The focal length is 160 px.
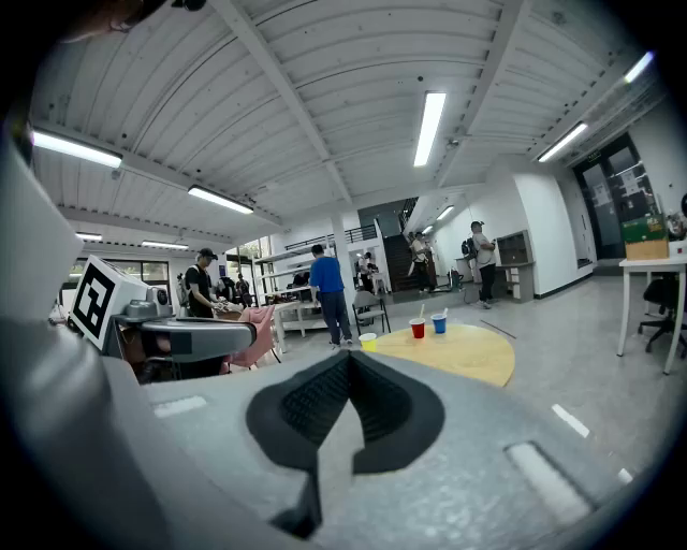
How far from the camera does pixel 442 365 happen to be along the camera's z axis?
1.516 feet

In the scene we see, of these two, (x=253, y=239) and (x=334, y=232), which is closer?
(x=334, y=232)

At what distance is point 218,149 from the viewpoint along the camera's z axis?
1.54 metres

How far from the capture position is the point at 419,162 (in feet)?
6.74

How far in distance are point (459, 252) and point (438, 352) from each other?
5863mm

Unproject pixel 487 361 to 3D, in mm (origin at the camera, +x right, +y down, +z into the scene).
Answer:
(449, 280, 384)

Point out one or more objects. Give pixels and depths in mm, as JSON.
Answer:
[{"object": "blue plastic cup", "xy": [438, 323], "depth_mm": 699}, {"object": "red plastic cup", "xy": [418, 329], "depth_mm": 712}]

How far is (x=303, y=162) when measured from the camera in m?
2.34

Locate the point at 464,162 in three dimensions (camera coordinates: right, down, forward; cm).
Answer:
(250.7, -235.9, 263.2)

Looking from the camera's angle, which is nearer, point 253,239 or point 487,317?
point 487,317

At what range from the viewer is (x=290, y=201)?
11.424 feet

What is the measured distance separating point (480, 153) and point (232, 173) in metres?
4.59

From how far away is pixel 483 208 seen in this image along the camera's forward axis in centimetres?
337.6

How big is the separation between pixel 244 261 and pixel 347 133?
25.492 ft

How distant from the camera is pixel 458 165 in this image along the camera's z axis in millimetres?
2758

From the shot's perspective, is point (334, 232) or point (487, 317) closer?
point (487, 317)

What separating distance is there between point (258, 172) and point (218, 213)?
172.9 centimetres

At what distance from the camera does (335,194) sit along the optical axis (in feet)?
11.93
